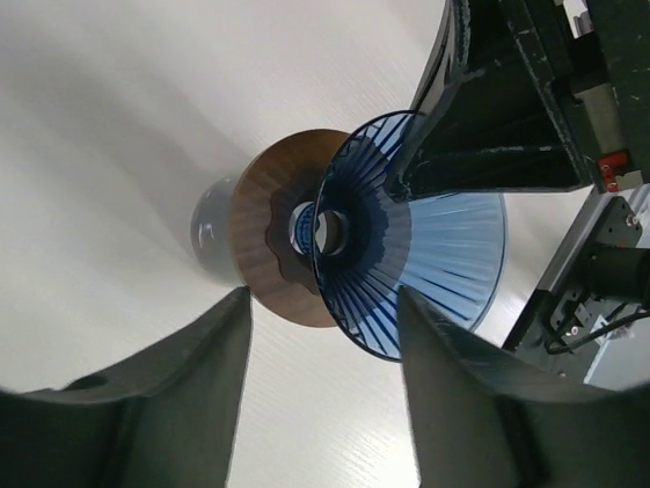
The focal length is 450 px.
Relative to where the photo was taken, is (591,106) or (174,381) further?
(591,106)

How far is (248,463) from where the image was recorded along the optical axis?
0.361 meters

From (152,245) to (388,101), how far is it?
0.240 meters

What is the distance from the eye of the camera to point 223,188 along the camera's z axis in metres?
0.346

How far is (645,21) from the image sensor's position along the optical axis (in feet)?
0.318

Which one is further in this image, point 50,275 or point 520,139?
point 50,275

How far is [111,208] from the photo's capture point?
31.2 cm

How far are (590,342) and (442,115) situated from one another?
1.645 ft

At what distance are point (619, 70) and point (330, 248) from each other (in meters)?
0.148

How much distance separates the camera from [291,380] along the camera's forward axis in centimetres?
37.6

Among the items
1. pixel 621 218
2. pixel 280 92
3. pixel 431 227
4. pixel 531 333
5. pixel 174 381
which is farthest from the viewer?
pixel 621 218

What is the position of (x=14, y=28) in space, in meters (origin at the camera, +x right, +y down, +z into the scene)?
(-0.196, -0.136, 0.284)

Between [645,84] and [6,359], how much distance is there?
1.157 feet

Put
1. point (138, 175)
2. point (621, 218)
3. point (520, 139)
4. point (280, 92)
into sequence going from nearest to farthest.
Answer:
point (520, 139) → point (138, 175) → point (280, 92) → point (621, 218)

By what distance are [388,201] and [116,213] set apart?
0.201 meters

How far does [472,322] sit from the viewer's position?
187mm

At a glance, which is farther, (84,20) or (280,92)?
(280,92)

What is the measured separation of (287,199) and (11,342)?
0.700 feet

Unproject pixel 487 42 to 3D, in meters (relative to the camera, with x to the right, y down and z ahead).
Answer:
(0.044, -0.055, 0.122)

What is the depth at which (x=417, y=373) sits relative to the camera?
0.380 ft

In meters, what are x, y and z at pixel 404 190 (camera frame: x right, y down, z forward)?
(0.035, -0.023, 0.199)

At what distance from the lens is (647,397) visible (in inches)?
1.52

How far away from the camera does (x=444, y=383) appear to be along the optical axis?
90mm
